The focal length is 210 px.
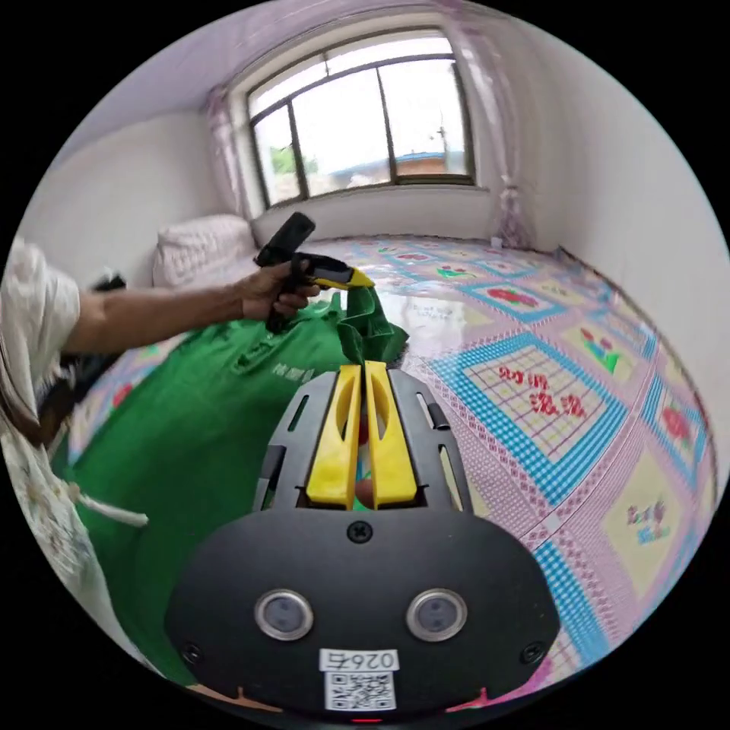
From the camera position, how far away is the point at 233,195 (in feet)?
5.025

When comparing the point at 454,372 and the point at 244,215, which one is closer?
the point at 454,372

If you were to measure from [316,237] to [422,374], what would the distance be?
6.271 ft

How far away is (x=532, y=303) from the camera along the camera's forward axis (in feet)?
1.498

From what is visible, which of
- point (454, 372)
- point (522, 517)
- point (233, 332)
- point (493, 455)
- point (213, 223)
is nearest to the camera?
point (522, 517)

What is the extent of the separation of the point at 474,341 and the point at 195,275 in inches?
85.76

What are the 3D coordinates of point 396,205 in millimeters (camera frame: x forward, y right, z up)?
(1279, 218, 1188)

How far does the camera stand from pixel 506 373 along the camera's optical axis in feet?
0.922

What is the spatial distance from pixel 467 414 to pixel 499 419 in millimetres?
42

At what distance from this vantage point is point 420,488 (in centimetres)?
6.1

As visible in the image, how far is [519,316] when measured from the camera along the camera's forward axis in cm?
40.5

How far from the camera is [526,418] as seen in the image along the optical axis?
8.69 inches

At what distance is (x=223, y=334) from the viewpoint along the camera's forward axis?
461 mm

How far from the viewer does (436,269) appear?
699mm

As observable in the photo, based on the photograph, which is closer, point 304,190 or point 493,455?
point 493,455

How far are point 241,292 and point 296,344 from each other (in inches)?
5.76

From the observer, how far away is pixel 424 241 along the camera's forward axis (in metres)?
1.177

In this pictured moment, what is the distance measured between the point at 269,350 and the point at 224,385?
4.09 inches

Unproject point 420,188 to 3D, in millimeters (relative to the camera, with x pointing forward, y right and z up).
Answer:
(1134, 374, 1241)

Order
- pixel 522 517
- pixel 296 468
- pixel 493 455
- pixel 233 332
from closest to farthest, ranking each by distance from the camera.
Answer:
1. pixel 296 468
2. pixel 522 517
3. pixel 493 455
4. pixel 233 332

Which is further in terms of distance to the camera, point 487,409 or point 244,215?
point 244,215

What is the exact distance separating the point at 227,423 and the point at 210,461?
0.060 metres

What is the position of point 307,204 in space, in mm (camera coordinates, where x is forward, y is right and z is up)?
(1497, -510, 1429)
